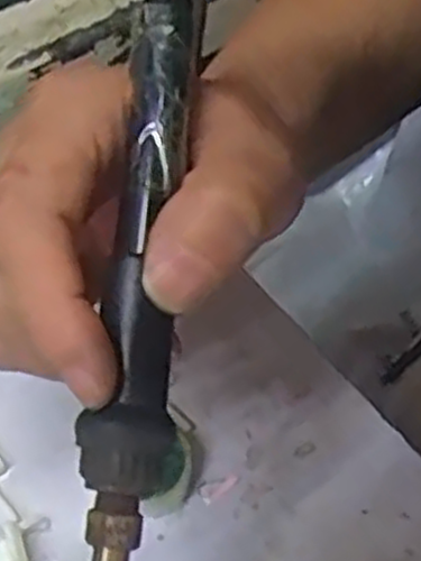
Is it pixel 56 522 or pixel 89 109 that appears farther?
pixel 56 522

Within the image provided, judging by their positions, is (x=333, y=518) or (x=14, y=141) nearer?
(x=14, y=141)

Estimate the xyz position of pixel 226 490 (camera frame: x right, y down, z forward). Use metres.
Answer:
(0.006, 0.074, 0.302)

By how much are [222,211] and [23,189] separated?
4.3 cm

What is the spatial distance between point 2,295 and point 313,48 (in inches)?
6.30

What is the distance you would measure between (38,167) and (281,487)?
16.0cm

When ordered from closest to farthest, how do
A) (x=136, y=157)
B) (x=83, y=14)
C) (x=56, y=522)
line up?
(x=136, y=157) < (x=56, y=522) < (x=83, y=14)

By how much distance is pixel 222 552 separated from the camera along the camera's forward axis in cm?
28.9

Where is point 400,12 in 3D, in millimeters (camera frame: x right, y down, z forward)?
(70, -99, 345)

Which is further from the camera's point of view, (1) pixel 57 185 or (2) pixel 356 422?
(2) pixel 356 422

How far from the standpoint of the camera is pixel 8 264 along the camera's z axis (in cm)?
18.4

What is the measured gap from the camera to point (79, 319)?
185 mm

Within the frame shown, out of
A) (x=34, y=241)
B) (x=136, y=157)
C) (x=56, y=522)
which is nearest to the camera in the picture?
(x=34, y=241)

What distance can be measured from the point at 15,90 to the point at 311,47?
0.568 ft

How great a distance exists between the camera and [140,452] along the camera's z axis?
0.190 meters

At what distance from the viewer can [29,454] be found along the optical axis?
30.8cm

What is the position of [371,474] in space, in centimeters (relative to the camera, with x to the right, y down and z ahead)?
(5.6, 6.8, 30.7)

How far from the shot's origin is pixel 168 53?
209mm

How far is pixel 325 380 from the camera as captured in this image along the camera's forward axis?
0.331m

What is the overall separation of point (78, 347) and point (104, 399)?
0.043 feet

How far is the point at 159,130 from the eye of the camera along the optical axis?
0.204 metres

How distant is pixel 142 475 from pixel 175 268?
0.046m

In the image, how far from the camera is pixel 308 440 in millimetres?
317
